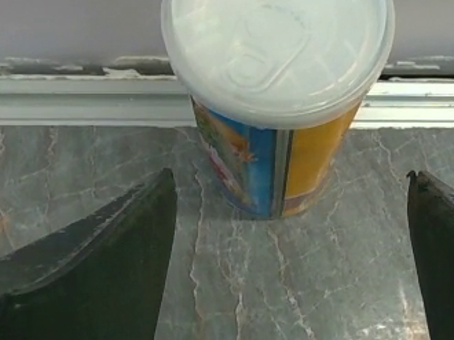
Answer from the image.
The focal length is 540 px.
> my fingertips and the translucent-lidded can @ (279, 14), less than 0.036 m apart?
No.
